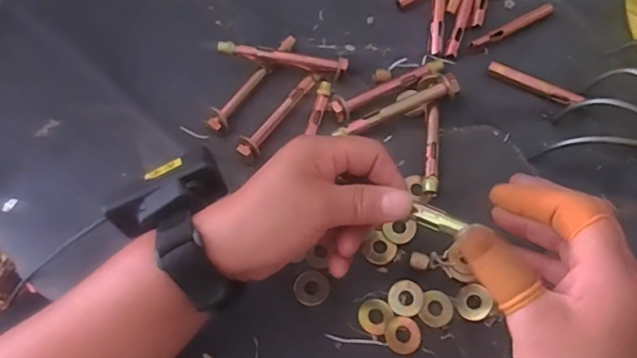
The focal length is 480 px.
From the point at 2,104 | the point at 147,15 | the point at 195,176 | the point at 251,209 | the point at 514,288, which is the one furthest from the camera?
the point at 147,15

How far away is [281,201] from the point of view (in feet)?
0.858

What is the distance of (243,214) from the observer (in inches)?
10.19

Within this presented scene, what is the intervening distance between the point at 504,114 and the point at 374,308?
7.49 inches

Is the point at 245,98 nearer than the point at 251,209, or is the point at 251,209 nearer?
the point at 251,209

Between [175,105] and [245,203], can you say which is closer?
[245,203]

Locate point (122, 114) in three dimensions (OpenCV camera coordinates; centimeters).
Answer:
(-16.2, -5.3, 40.0)

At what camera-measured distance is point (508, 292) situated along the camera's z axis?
23.3 cm

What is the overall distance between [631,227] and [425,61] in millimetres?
203

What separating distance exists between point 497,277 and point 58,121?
352 mm

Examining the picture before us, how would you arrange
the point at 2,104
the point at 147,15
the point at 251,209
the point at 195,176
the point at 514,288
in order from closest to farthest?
1. the point at 514,288
2. the point at 251,209
3. the point at 195,176
4. the point at 2,104
5. the point at 147,15

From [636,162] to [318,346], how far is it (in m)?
0.281

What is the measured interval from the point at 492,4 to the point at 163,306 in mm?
376

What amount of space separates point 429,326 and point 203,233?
17.0 cm

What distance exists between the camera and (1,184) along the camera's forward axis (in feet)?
1.248

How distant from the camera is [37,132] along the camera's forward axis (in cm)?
39.0

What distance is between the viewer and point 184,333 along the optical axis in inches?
11.09

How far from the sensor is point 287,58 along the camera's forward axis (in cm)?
40.2

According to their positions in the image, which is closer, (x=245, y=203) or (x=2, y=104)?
(x=245, y=203)

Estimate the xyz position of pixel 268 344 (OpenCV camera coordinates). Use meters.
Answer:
(-0.033, 0.110, 0.323)

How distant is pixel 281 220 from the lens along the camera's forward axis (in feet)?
0.851

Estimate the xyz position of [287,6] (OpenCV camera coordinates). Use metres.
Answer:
(-0.029, -0.157, 0.441)

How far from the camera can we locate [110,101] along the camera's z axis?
0.402m
